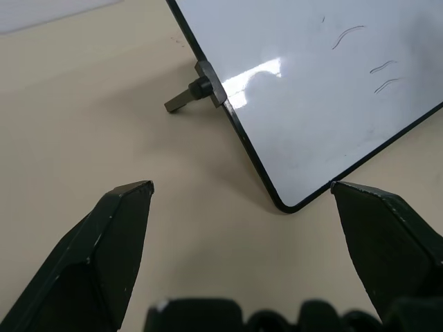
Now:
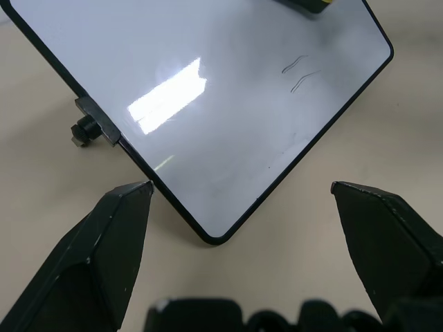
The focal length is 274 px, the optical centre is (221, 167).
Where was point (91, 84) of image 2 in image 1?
[209, 51]
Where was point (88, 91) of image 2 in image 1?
[206, 56]
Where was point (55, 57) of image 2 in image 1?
[186, 24]
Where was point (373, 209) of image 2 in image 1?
on the gripper
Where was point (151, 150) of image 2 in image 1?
[248, 116]
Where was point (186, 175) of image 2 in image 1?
[273, 145]
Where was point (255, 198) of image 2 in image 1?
[327, 180]
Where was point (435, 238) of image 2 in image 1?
on the gripper
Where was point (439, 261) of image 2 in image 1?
on the gripper
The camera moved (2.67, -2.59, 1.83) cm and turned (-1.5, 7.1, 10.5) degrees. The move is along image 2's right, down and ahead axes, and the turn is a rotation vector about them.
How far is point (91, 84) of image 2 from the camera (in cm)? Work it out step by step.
Same point in image 1: (209, 51)
Lens distortion: small
Without the rotation = (209, 51) rotated by (1.5, -7.1, -10.5) degrees = (152, 48)
Shift in x = 152 - 91 = 61 px
Pixels from centre = 152 - 221 = -69 px
Depth = (focal length * move right - pixels from centre * move ahead) / shift = (274 * 2.67 - (-69) * 1.83) / 61 = (731.58 - (-126.27)) / 61 = 857.85 / 61 = 14.1 cm
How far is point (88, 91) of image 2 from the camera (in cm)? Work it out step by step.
Same point in image 1: (206, 56)
Lens distortion: small
Without the rotation = (206, 56) rotated by (1.5, -7.1, -10.5) degrees = (150, 53)
Shift in x = 150 - 88 = 62 px
Pixels from centre = 150 - 221 = -71 px
Depth = (focal length * move right - pixels from centre * move ahead) / shift = (274 * 2.67 - (-71) * 1.83) / 62 = (731.58 - (-129.93)) / 62 = 861.51 / 62 = 13.9 cm
